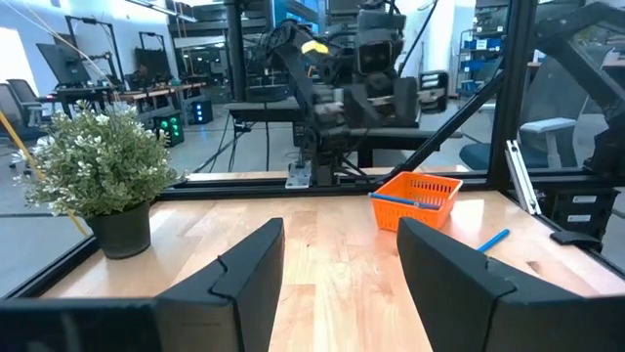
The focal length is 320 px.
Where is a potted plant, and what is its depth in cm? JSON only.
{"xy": [101, 156], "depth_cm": 38.2}
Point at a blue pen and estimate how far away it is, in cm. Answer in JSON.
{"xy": [495, 240], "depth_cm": 46.9}
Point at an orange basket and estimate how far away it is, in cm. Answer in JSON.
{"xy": [417, 187], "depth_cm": 62.3}
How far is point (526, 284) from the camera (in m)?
0.062
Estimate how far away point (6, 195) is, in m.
3.180
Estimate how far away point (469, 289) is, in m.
0.066
